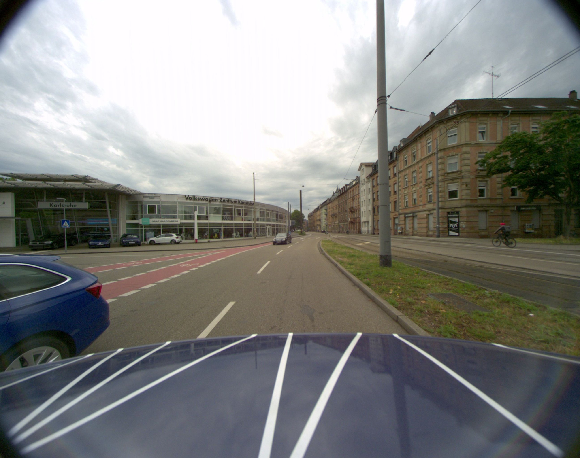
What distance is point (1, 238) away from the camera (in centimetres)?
2268

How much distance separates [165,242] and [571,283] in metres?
32.5

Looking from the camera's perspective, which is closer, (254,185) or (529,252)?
(529,252)

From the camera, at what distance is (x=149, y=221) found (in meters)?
28.8

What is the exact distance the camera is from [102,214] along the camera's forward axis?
45.4 meters

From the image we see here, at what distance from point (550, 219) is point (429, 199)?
43.3 ft

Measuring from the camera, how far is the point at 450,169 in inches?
1043

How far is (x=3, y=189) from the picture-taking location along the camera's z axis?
23.2m

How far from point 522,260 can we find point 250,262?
13303 mm

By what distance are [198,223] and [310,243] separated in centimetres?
1933

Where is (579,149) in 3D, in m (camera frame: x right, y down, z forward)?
(23.47, -6.60, 16.55)

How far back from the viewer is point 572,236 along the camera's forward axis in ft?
72.1

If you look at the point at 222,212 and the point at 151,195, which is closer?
the point at 151,195

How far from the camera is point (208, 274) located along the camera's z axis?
8364 mm

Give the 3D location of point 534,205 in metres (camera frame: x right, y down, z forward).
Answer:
(30.01, -3.16, 25.13)

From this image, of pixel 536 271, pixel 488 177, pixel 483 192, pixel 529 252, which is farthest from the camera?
pixel 483 192

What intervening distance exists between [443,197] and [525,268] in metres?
22.3

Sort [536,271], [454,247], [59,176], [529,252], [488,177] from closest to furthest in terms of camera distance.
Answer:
1. [536,271]
2. [529,252]
3. [454,247]
4. [488,177]
5. [59,176]

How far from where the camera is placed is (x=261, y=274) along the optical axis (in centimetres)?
797

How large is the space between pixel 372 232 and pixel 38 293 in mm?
52731

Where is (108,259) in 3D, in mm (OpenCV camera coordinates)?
(-13172, 2017, 14661)

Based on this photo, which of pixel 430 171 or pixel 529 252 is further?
pixel 430 171

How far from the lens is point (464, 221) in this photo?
82.4ft
